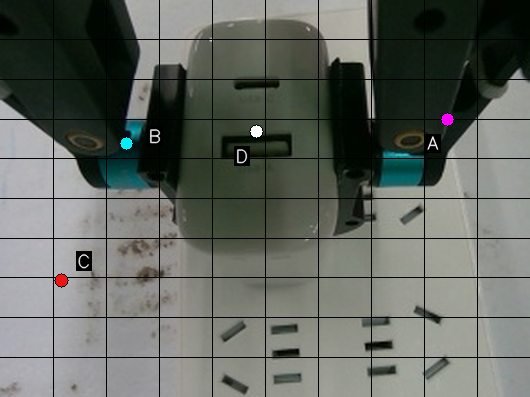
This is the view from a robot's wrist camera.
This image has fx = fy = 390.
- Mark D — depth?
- Approximately 0.085 m.
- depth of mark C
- Approximately 0.154 m.
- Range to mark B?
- Approximately 0.092 m.
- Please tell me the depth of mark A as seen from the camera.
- Approximately 0.066 m.
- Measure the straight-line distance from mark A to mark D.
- Approximately 0.039 m.
